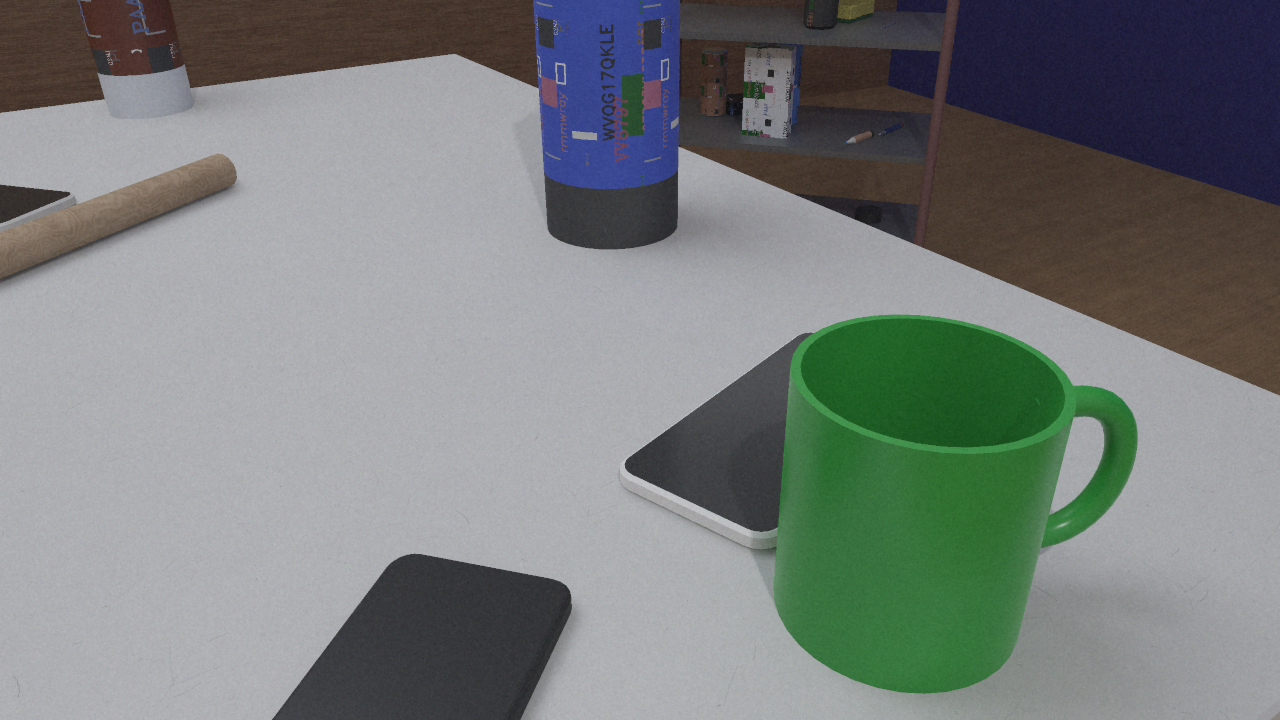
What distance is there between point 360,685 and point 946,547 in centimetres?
17.7

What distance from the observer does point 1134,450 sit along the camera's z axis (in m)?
0.31

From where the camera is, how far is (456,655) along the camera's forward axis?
295 millimetres

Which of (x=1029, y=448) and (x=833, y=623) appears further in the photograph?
(x=833, y=623)

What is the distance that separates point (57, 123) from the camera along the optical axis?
882 mm

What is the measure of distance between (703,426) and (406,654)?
16.3 centimetres

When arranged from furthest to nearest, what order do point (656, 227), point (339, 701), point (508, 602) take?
point (656, 227) → point (508, 602) → point (339, 701)

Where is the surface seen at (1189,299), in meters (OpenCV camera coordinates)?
(1.246, -0.137, 2.148)

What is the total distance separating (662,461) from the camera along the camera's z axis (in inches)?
15.17

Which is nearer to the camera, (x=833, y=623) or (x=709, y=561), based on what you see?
(x=833, y=623)

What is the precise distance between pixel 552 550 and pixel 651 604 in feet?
0.15

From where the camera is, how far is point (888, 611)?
10.93 inches

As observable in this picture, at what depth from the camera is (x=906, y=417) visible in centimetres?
33.4

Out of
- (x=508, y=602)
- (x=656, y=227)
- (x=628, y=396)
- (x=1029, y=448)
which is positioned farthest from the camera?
(x=656, y=227)

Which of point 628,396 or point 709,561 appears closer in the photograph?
point 709,561

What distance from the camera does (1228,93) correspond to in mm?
2720

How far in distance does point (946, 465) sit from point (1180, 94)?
313.2cm

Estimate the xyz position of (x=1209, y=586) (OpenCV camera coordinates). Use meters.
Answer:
(0.199, 0.079, 0.331)

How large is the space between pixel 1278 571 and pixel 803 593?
180 mm

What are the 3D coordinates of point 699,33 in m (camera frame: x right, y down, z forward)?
(0.109, -0.601, 1.744)

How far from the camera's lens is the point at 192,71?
2756mm

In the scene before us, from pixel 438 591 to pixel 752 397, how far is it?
6.76 inches

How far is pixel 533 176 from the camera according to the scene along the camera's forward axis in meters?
0.73
